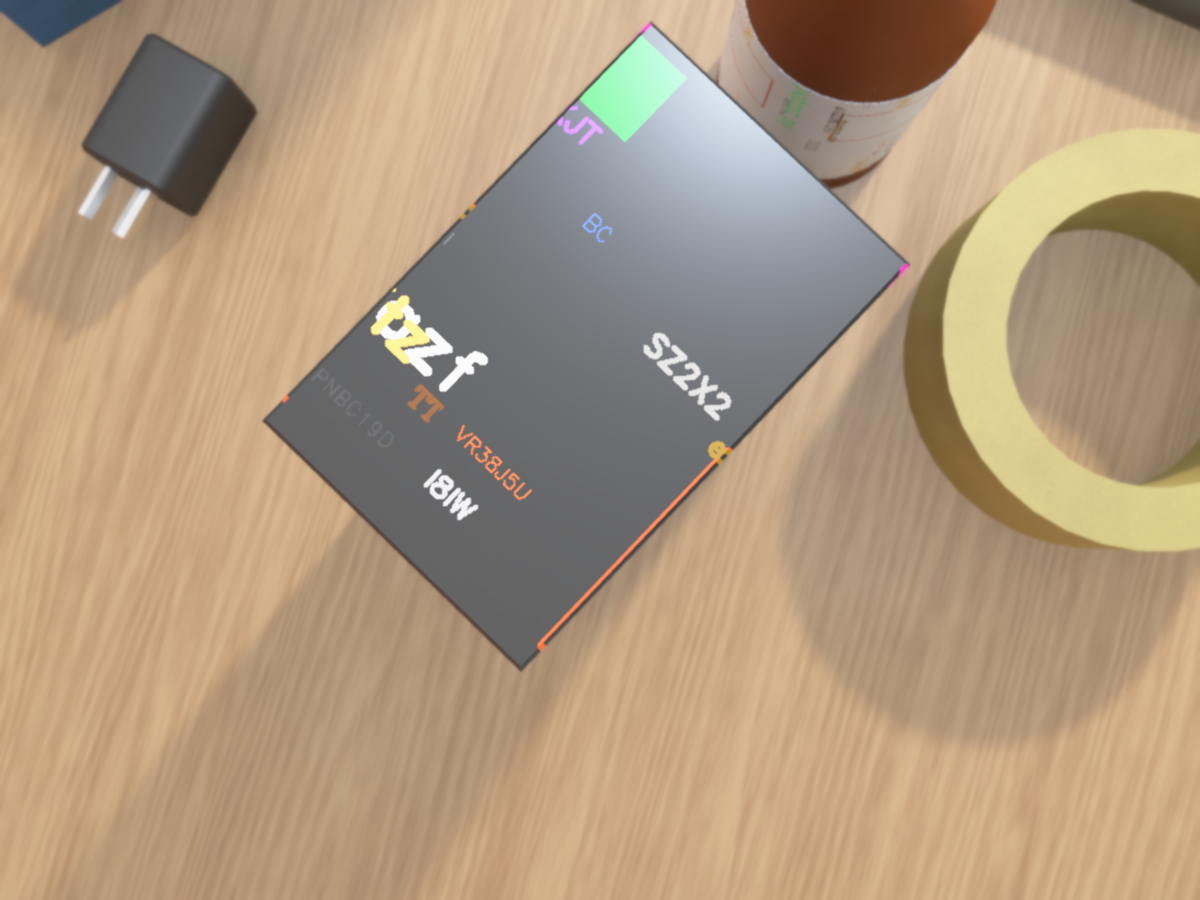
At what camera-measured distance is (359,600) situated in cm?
40.3

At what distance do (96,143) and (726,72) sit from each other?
0.555ft

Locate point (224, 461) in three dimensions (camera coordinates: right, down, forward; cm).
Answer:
(-10.8, 0.3, 40.5)

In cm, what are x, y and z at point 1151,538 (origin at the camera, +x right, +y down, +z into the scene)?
(13.9, 2.2, 35.5)

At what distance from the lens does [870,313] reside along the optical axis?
40.7 centimetres

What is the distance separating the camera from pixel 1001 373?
35.7cm

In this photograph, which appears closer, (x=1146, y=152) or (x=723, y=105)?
(x=723, y=105)

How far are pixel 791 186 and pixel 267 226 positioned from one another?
20.9cm

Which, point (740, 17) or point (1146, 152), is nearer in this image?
point (740, 17)

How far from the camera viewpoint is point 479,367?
0.244 meters

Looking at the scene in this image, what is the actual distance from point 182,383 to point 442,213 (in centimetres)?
9.0

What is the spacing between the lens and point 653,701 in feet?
1.315

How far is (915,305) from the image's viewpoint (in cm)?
39.9

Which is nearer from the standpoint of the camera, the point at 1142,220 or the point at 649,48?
the point at 649,48

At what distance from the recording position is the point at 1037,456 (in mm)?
356

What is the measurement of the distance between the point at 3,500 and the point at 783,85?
0.814 feet

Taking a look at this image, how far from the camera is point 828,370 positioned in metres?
0.406
